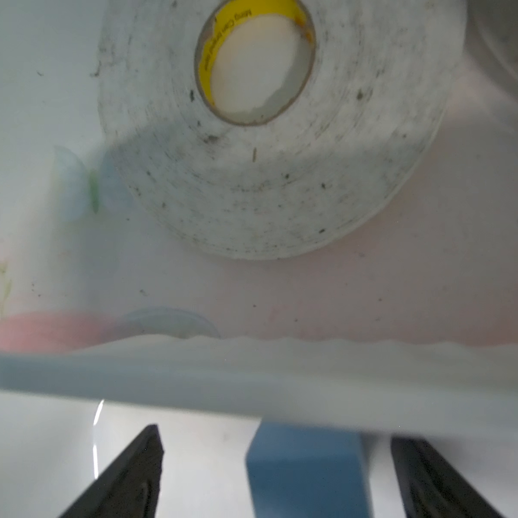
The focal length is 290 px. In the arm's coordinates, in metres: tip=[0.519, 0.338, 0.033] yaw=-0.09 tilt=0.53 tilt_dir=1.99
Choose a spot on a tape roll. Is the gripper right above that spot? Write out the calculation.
Tape roll: pixel (268, 126)
Going straight down, the gripper lands at: (271, 435)
Gap right in the image: about -0.003 m
Gap up in the image: about 0.095 m
Image right, in the arm's axes = (cos(yaw), sin(yaw)) = (cos(-0.09), sin(-0.09)) = (0.996, -0.090)
Image up, in the arm's axes = (-sin(yaw), cos(yaw)) = (0.090, 0.996)
Move = gap right * image right + gap up * image up = -0.003 * (0.996, -0.090) + 0.095 * (0.090, 0.996) = (0.006, 0.095) m
New position = tip + move = (0.519, 0.338) + (0.006, 0.095) = (0.525, 0.433) m
Length of the move = sqrt(0.006^2 + 0.095^2) = 0.095 m
Lined up (within 0.02 m)? 0.095 >= 0.02, so no
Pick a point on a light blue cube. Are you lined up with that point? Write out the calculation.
Light blue cube: pixel (307, 470)
Going straight down, the gripper lands at: (271, 435)
Gap right in the image: about 0.015 m
Gap up in the image: about 0.003 m
Image right, in the arm's axes = (cos(yaw), sin(yaw)) = (cos(-0.09), sin(-0.09)) = (0.996, -0.090)
Image up, in the arm's axes = (-sin(yaw), cos(yaw)) = (0.090, 0.996)
Move = gap right * image right + gap up * image up = 0.015 * (0.996, -0.090) + 0.003 * (0.090, 0.996) = (0.015, 0.002) m
New position = tip + move = (0.519, 0.338) + (0.015, 0.002) = (0.534, 0.340) m
Length of the move = sqrt(0.015^2 + 0.002^2) = 0.015 m
Lined up (within 0.02 m)? 0.015 < 0.02, so yes
